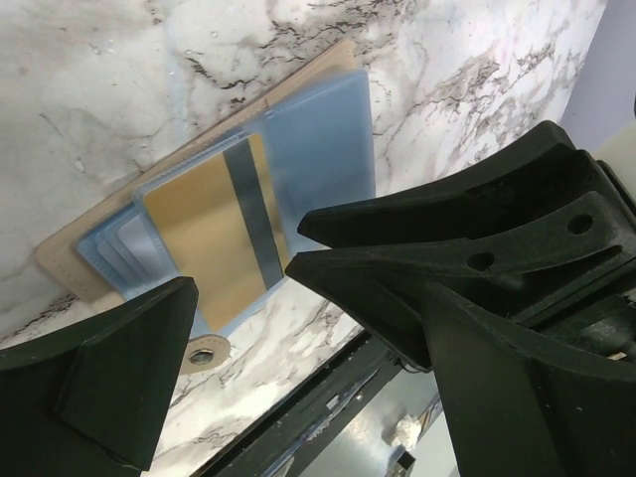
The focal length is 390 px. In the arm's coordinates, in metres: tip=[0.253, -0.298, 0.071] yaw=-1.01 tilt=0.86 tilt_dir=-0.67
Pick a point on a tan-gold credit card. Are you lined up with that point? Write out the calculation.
Tan-gold credit card: pixel (215, 218)
Where the gripper would land, going straight down: (233, 246)
Gap right in the picture: about -0.005 m
Gap up in the picture: about 0.018 m
Picture right, in the arm's axes = (cos(yaw), sin(yaw)) = (cos(-1.01), sin(-1.01)) = (0.532, -0.847)
Picture up, in the arm's axes = (-sin(yaw), cos(yaw)) = (0.847, 0.532)
Move = gap right * picture right + gap up * picture up = -0.005 * (0.532, -0.847) + 0.018 * (0.847, 0.532) = (0.013, 0.014) m
Goal = tip + move = (0.253, -0.298) + (0.013, 0.014) = (0.266, -0.284) m
Length of the move = sqrt(0.013^2 + 0.014^2) = 0.019 m
Lined up (within 0.02 m)? 0.019 < 0.02, so yes
